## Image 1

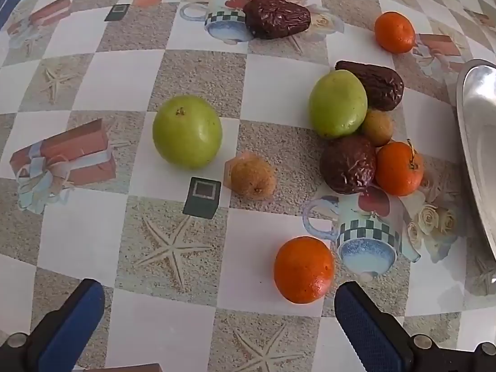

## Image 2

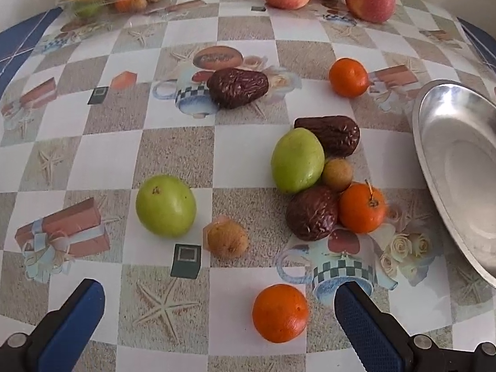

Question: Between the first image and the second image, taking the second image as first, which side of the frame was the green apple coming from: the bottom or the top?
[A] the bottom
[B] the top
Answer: A

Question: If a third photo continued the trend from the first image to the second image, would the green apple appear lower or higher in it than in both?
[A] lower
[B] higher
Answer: A

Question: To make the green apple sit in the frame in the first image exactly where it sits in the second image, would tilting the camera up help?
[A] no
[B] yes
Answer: B

